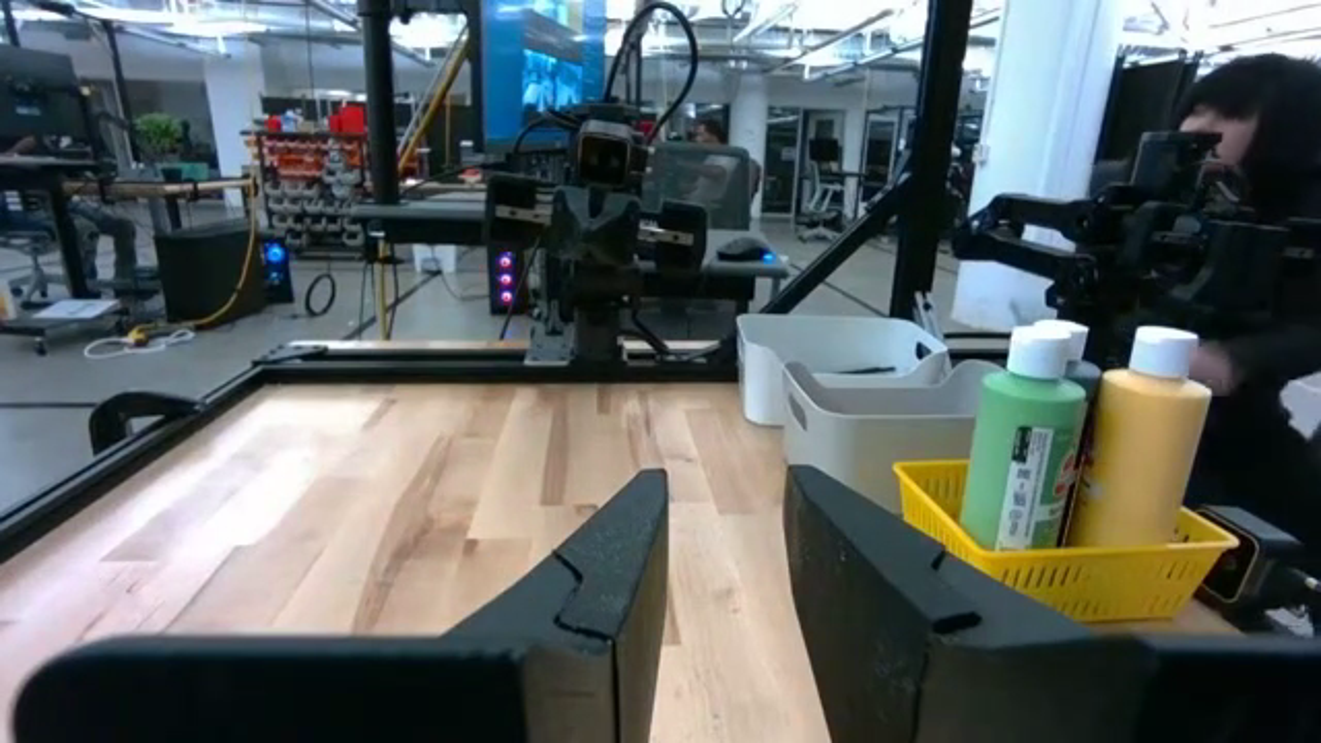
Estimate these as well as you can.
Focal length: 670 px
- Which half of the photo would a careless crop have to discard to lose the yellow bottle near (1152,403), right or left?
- right
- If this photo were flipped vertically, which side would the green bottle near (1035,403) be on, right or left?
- right
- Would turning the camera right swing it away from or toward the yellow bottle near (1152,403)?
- toward
